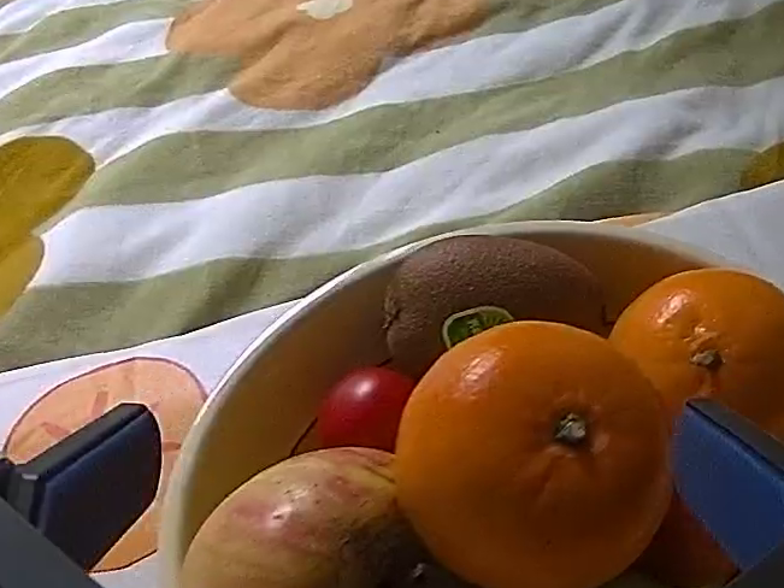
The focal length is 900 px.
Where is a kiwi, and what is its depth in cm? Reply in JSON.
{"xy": [491, 290], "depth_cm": 25.4}
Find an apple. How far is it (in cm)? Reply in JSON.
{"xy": [311, 562], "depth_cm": 17.2}
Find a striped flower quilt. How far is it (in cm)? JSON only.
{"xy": [311, 50], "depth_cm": 75.3}
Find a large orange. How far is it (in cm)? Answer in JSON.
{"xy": [534, 459], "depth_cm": 16.1}
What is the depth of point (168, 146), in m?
0.68
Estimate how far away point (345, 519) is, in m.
0.18
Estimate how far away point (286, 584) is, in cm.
17.0
